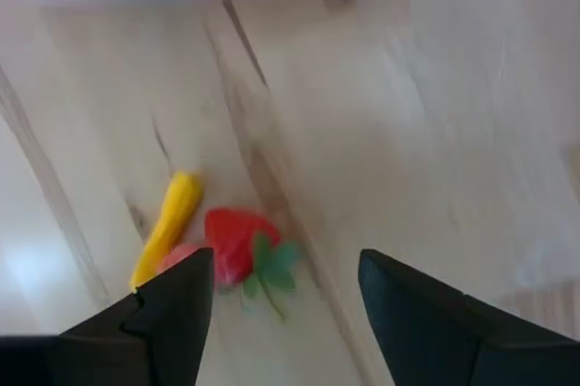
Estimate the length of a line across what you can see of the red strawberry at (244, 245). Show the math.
Actual size ≈ 2.8 cm
Endpoints: (236, 210), (251, 272)
Size in pixels = √((251 - 236)² + (272 - 210)²) = 64 px
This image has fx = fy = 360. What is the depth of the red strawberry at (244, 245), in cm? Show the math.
Distance = focal length · actual size / size in pixels = 360 · 2.8 / 64 = 15.7 cm
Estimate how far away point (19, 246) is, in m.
0.200
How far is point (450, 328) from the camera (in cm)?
6.4
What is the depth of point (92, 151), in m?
0.176
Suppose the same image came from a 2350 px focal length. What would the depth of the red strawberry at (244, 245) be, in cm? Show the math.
Distance = focal length · actual size / size in pixels = 2350 · 2.8 / 64 = 102.8 cm
